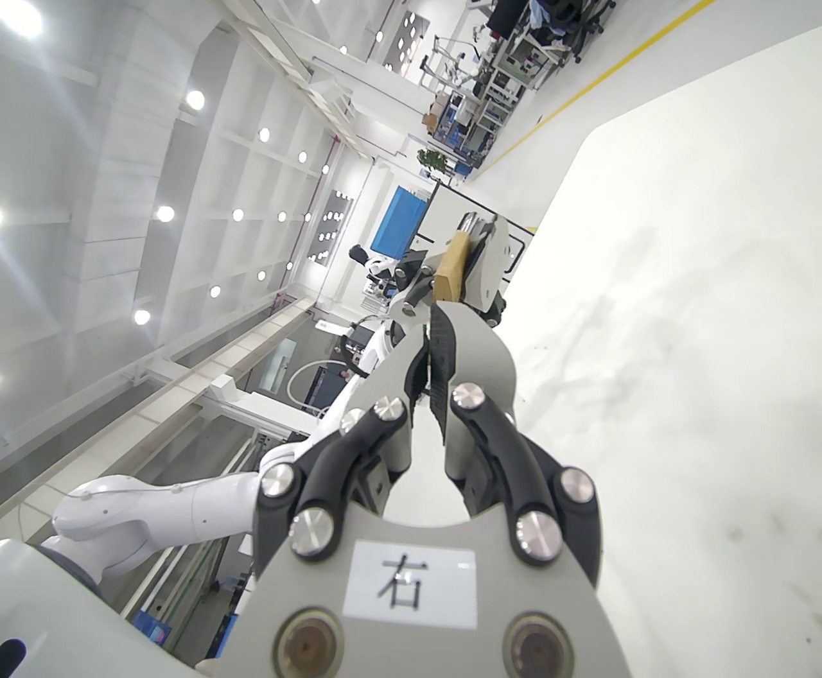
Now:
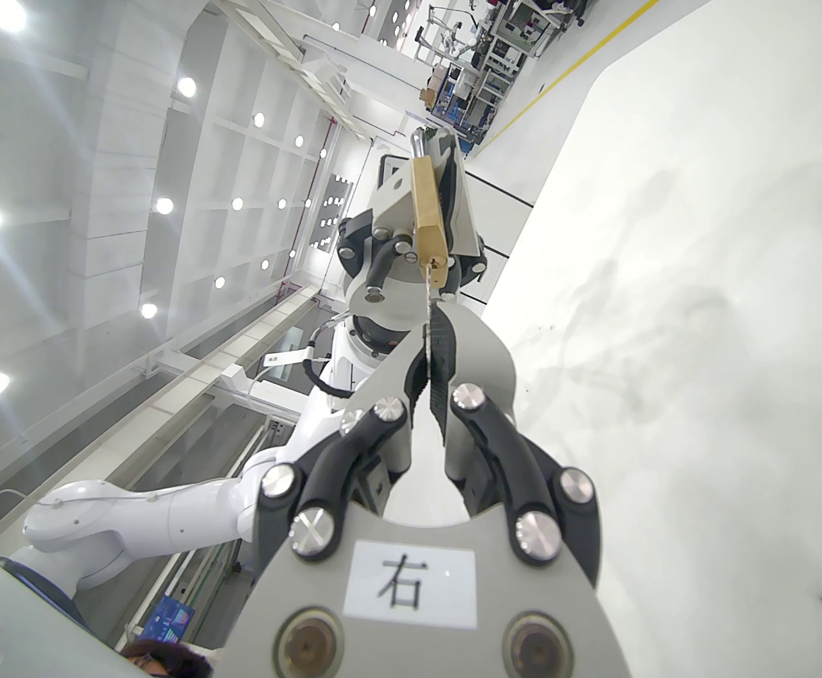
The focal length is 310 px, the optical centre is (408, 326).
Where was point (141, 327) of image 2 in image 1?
[133, 333]
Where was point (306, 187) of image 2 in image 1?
[306, 201]
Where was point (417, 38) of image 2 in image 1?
[422, 66]
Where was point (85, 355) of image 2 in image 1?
[75, 358]
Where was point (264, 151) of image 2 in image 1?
[267, 165]
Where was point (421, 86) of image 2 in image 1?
[424, 111]
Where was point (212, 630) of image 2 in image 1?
[189, 647]
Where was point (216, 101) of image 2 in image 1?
[223, 114]
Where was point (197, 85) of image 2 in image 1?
[206, 98]
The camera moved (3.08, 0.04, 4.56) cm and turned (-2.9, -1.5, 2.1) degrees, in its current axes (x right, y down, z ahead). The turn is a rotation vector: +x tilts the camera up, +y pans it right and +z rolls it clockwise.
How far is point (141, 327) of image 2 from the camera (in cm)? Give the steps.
Match in image 1: (133, 333)
Lens distortion: too large to triangulate
Estimated depth ≈ 383.7 cm
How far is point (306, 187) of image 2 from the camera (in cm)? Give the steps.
Match in image 1: (306, 201)
Lens distortion: small
Without the rotation = (306, 201) rotated by (2.9, 1.5, -2.1) degrees = (308, 187)
Parallax in x = 308 - 306 = 2 px, too small to triangulate
Estimated depth ≈ 620.6 cm
